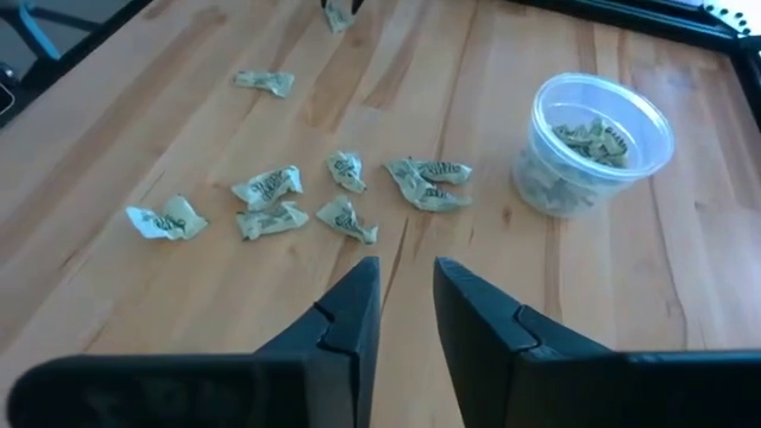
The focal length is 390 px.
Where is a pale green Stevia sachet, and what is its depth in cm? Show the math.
Pixel: (276, 82)
Edges: (237, 72), (291, 87)
Size in the image = sqrt((291 - 237)^2 + (87 - 72)^2) = 56 px
Physical size ≈ 6.0 cm
Depth = focal length * physical size / size in the image = 390 * 6.0 / 56 = 41.8 cm
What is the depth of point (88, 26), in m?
0.419
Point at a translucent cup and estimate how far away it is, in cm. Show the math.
Pixel: (566, 183)
Edges: (574, 215), (617, 84)
Size in the image = sqrt((617 - 574)^2 + (215 - 84)^2) = 138 px
Physical size ≈ 11.2 cm
Depth = focal length * physical size / size in the image = 390 * 11.2 / 138 = 31.7 cm
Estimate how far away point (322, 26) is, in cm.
45.9
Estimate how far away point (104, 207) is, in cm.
30.2
